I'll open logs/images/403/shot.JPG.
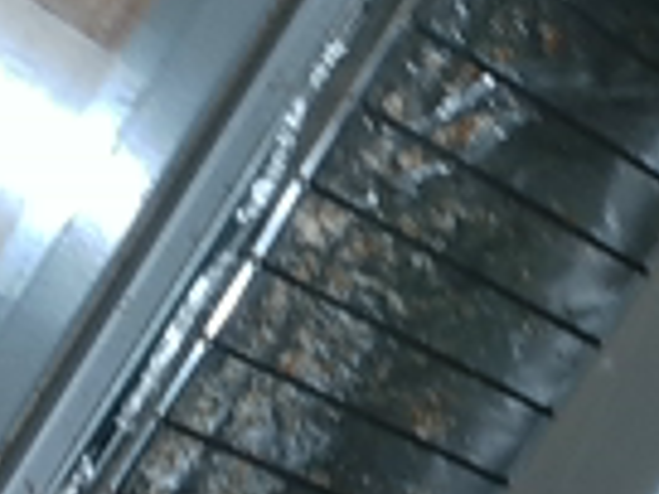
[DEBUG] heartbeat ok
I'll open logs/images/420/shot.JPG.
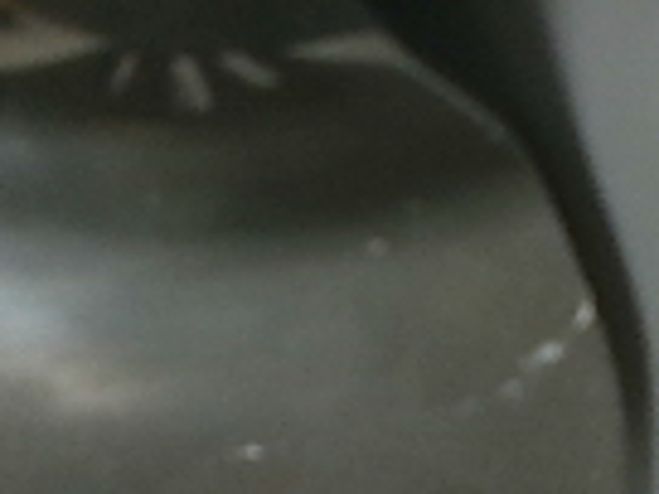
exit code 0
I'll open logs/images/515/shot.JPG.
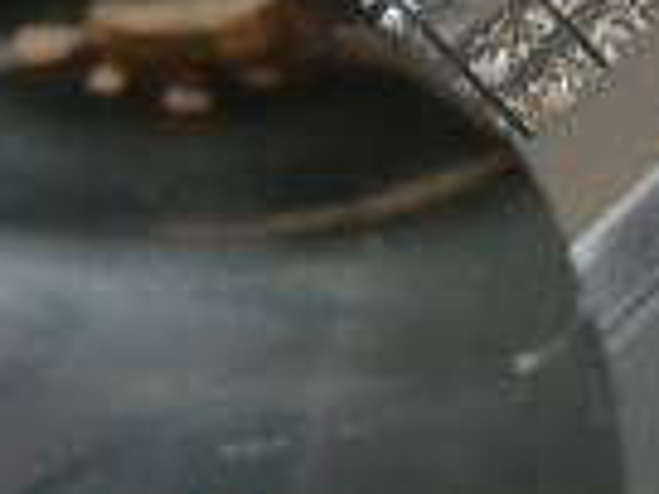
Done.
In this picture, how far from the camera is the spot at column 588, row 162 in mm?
approximately 158 millimetres
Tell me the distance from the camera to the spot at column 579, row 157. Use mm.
approximately 160 millimetres
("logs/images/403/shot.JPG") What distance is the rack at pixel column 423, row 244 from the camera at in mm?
approximately 360 millimetres
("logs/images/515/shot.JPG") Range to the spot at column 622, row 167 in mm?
approximately 153 millimetres
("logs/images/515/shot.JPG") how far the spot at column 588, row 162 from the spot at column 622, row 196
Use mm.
approximately 8 millimetres
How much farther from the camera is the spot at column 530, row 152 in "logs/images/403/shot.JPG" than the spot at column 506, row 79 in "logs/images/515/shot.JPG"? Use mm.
50 millimetres
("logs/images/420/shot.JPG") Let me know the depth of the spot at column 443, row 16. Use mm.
approximately 75 millimetres
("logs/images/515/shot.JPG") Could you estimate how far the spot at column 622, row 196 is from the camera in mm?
approximately 151 millimetres
